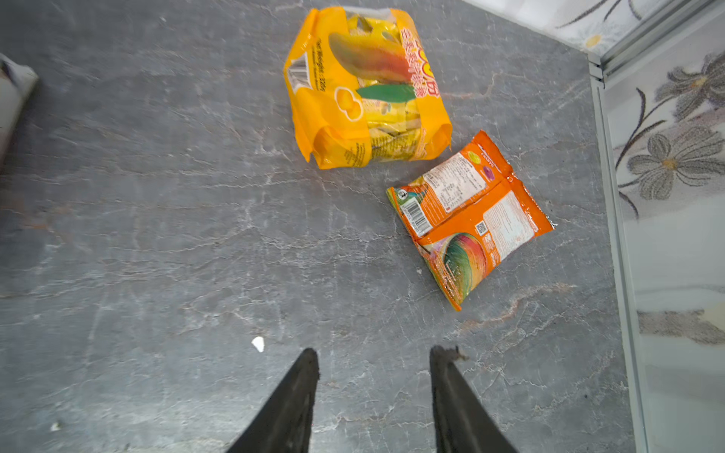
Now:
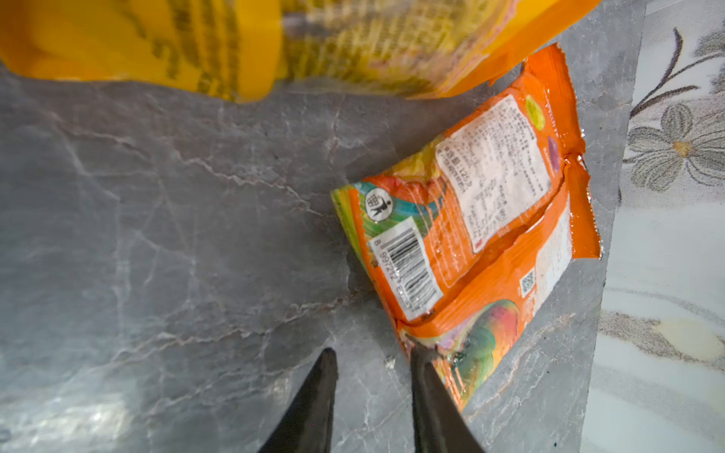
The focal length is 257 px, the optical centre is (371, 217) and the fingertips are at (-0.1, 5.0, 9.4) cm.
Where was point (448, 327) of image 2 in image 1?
[435, 240]
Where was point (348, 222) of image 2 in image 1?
[392, 200]
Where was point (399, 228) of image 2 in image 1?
[410, 200]
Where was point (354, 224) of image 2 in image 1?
[394, 200]
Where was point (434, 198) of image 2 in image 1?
[423, 190]
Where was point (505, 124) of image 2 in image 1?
[455, 163]
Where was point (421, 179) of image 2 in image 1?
[418, 185]
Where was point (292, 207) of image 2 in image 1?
[374, 200]
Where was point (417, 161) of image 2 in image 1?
[416, 180]
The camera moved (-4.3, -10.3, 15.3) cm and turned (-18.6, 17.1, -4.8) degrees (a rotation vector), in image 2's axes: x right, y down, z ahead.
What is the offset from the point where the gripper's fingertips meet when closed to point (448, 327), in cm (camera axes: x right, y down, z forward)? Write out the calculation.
Same point in image 1: (435, 240)
Lens distortion: small
Without the rotation = (435, 240) rotated by (18.6, -17.1, 4.8) degrees = (358, 157)
Shift in y = 157 - 327 = -170 px
Pixels from centre = 157 - 217 = -60 px
Depth = (focal length × move down - pixels from centre × move ahead) / shift = (257 × (-10.3) - (-60) × 15.3) / (-170) = (-2647.1 - (-918)) / (-170) = -1729.1 / (-170) = 10.2 cm
Right of the camera ≈ 3.0 cm
Down from the camera ≈ 4.1 cm
From the fingertips = (right, down, depth) - fingertips = (3.0, 4.1, 10.2) - (-0.1, 5.0, 9.4) = (3.1, -0.9, 0.8) cm
Is that point where the fingertips would close? maybe
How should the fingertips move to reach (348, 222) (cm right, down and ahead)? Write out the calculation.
Same point in image 1: (392, 200)
Lens distortion: small
Without the rotation = (392, 200) rotated by (18.6, -17.1, 4.8) degrees = (318, 108)
Shift in y = 108 - 222 = -114 px
Pixels from centre = 108 - 217 = -109 px
Depth = (focal length × move down - pixels from centre × move ahead) / shift = (257 × (-10.3) - (-109) × 15.3) / (-114) = (-2647.1 - (-1667.7)) / (-114) = -979.4 / (-114) = 8.6 cm
Right of the camera = (x - centre x) × depth / focal length = (348 - 371) × 8.6 / 257 = -0.8 cm
Down from the camera = (y - centre y) × depth / focal length = (222 - 217) × 8.6 / 257 = 0.2 cm
From the fingertips = (right, down, depth) - fingertips = (-0.8, 0.2, 8.6) - (-0.1, 5.0, 9.4) = (-0.7, -4.8, -0.8) cm
Is that point where the fingertips would close? no
